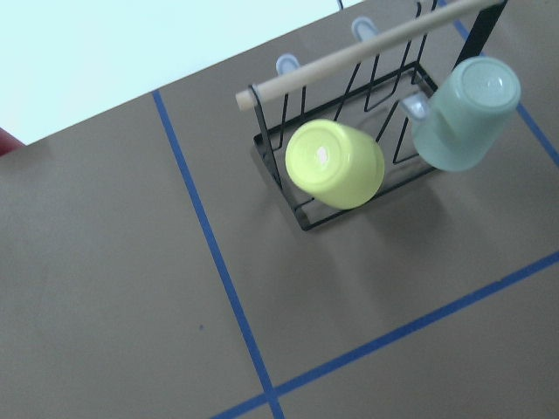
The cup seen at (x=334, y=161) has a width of 93 mm.
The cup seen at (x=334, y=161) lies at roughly 329 mm from the camera.
